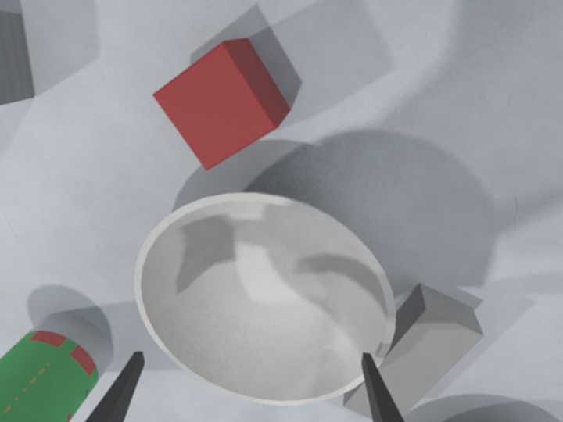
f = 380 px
How far should the fingers shift up or down, in the wrist frame, to be in line with the cube at x=224, y=101? A rough figure will do. 96 millimeters up.
To get my fingers lined up with the bowl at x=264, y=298, which way and how far do I move sideways? A rough figure will do. 3 millimeters to the right.
Estimate the straight-line distance from the gripper tips to the block at x=421, y=348. A rough figure will do. 74 millimeters.
Gripper needs to face point x=287, y=413. What's the shift across and up/down? A rough figure will do. 15 millimeters to the right, 89 millimeters down.
From the tips of the fingers, how far is it to point x=268, y=130? A rough figure will do. 89 millimeters.
Please report the left/right offset of point x=354, y=199 from the gripper. A rough figure will do. 42 millimeters to the right.
how far up or down should you move the gripper, in its own frame, to line up on point x=354, y=199? A rough figure will do. 52 millimeters up.
